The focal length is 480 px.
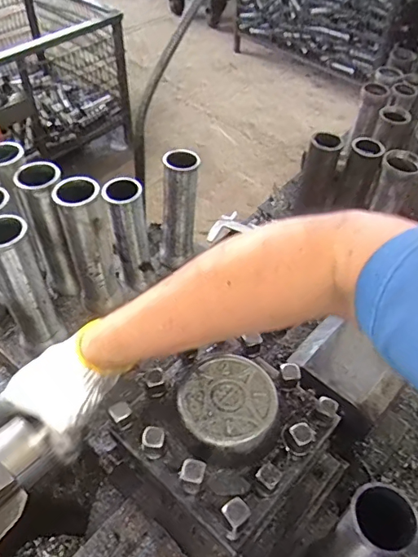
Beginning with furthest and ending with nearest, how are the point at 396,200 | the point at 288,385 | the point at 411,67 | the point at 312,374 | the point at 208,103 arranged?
the point at 208,103, the point at 411,67, the point at 396,200, the point at 312,374, the point at 288,385

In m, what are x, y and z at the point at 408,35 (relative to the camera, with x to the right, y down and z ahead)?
(0.832, -1.014, 2.026)

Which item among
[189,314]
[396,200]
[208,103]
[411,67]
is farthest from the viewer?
[208,103]

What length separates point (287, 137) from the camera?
2.58m

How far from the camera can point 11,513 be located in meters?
0.41

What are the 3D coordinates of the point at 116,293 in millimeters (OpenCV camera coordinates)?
(-124, 20, 650)

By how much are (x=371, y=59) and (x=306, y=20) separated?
538mm

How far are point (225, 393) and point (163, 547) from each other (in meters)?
0.23

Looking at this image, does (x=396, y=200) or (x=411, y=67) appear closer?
(x=396, y=200)

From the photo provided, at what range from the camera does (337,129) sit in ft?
7.83

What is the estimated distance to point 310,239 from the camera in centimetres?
33.0

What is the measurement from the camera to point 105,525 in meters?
0.56

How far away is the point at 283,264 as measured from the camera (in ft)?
1.09

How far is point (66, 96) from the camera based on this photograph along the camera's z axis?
2.31m

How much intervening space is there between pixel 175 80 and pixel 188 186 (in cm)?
212.2

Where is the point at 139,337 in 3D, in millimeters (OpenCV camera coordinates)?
(-55, 47, 385)

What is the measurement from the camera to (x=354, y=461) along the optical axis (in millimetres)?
584

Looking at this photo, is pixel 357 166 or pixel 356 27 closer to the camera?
pixel 357 166

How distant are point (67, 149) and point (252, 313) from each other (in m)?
2.04

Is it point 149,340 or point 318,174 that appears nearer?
point 149,340

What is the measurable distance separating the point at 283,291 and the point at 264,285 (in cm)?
1.4

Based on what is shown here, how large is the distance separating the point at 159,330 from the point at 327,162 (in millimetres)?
558

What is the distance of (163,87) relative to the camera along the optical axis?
8.159 ft
